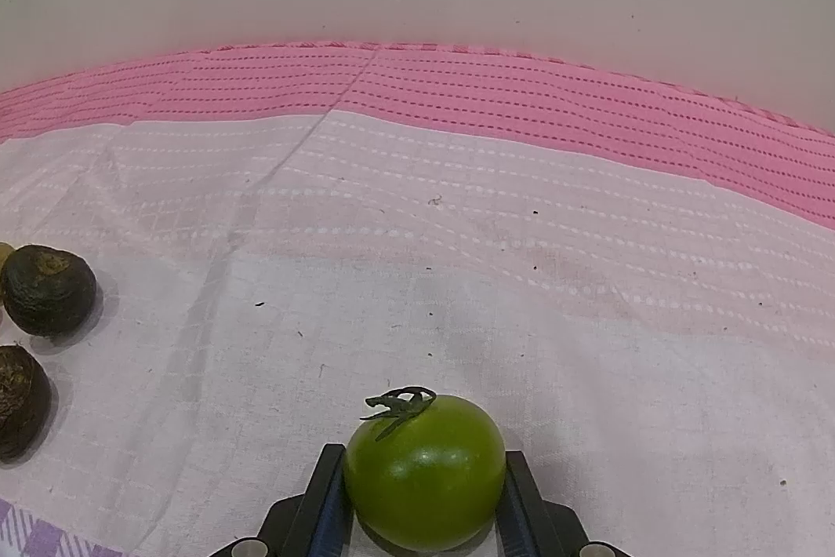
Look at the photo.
Prompt: To pass between the green tomato at (425, 483) and the worktop at (576, 293) without going around either, which side of the worktop at (576, 293) should the fingers skim past, right or left?
Response: Left

Prompt: If pixels are streamed from the bottom row upward, does the green tomato at (425, 483) arrive after the worktop at (576, 293)?
Response: No

Prompt: Moving straight from the camera at a steady speed, which of the worktop at (576, 293) or the green tomato at (425, 483) would be reached later?
Response: The worktop

Prompt: If the two objects were actually the same size, which would look smaller in the image, the green tomato at (425, 483) or the worktop at (576, 293)?
Response: The worktop

Prompt: Suppose the picture is spun 180°: on which side of the worktop at (576, 293) does the green tomato at (425, 483) land, right or left?
Response: Right

